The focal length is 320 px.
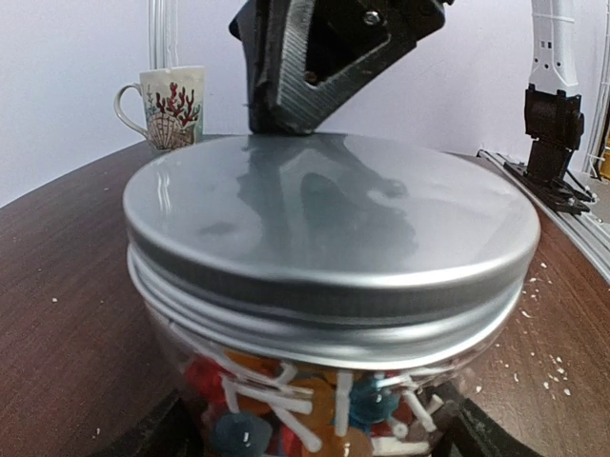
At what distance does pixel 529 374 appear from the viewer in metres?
0.129

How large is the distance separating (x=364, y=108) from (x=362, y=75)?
0.550 m

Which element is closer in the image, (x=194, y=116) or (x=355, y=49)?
(x=355, y=49)

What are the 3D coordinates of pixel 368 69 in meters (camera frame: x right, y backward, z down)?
(0.020, -0.106, -0.062)

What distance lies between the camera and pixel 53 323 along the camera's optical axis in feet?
0.479

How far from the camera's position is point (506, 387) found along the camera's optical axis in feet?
0.408

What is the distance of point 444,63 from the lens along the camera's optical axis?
530mm

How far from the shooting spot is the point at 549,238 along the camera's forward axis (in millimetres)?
264

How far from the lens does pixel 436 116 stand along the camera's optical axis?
584 mm

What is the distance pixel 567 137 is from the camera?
32.6cm

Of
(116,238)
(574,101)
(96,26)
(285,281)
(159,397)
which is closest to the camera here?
(285,281)

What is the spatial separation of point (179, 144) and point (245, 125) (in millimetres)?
305

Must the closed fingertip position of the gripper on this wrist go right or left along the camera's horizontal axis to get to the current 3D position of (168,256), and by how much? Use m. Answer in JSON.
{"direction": "left", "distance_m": 0.025}

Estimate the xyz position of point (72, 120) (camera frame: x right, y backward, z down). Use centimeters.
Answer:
(-42.5, -43.1, -20.9)

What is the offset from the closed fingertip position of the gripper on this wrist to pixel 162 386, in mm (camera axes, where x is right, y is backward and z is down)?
(-69, -31, 14)

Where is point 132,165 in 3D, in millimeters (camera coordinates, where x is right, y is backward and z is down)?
(-282, -437, -114)

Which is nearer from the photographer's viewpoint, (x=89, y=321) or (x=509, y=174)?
(x=89, y=321)

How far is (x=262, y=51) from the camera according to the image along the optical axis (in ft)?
0.330

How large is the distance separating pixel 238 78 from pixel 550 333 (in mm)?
695

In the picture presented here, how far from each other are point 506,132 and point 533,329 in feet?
1.837

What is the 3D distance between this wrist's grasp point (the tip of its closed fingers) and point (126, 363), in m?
0.101

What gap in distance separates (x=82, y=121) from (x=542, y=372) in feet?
2.273

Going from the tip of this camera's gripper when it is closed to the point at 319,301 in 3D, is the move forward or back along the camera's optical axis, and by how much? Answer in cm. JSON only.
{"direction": "back", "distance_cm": 4.8}

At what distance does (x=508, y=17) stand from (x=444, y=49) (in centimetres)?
16.3

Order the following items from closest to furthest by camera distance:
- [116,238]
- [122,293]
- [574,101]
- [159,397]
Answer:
[159,397]
[122,293]
[116,238]
[574,101]

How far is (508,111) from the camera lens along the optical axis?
21.29 inches
